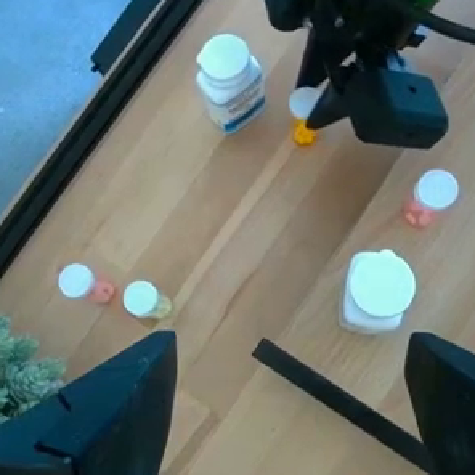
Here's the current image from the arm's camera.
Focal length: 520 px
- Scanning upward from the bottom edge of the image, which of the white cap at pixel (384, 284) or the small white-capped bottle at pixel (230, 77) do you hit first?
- the white cap
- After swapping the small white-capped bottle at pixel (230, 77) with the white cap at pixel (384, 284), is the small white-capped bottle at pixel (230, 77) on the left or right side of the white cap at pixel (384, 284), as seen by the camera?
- right
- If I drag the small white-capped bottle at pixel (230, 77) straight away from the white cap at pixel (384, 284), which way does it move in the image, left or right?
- left
